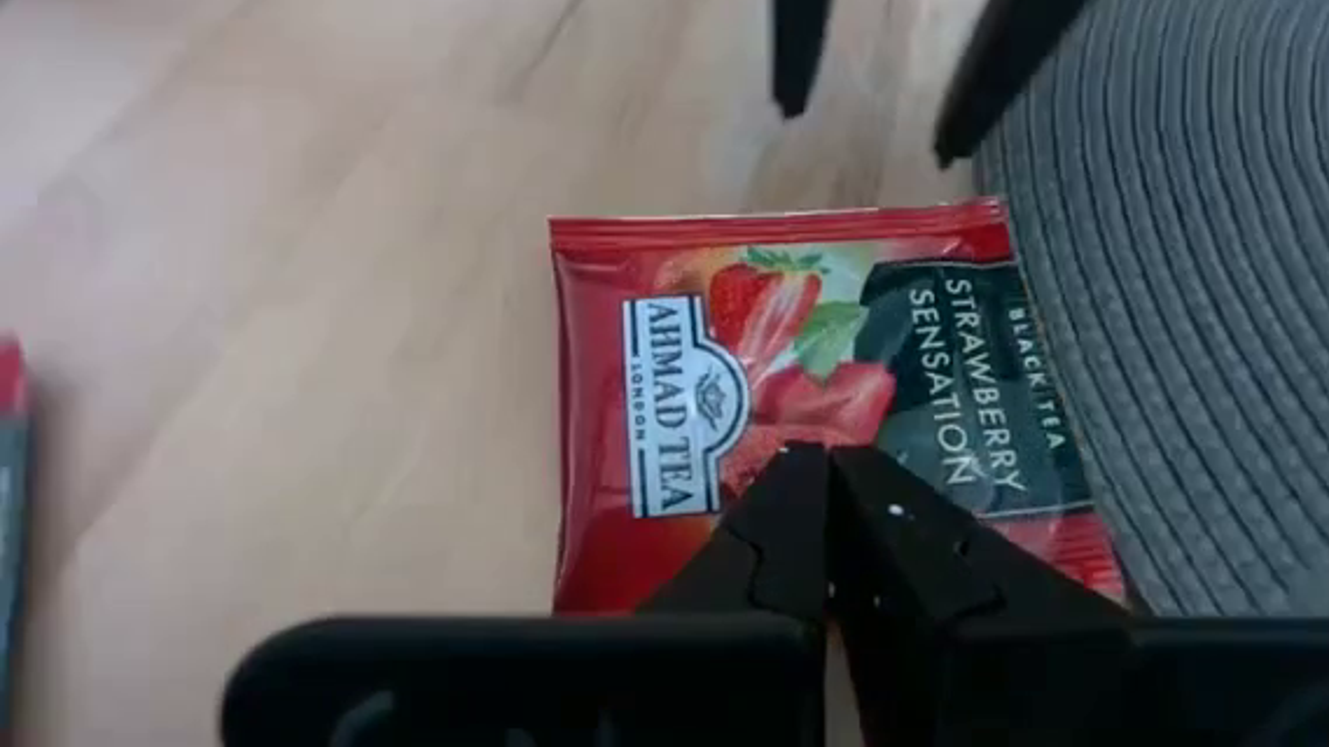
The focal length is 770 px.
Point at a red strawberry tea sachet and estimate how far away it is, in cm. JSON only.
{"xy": [827, 327], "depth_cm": 11.6}
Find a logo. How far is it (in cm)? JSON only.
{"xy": [687, 381], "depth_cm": 11.0}
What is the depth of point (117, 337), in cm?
11.2
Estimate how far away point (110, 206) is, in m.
0.12
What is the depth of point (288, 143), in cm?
13.2
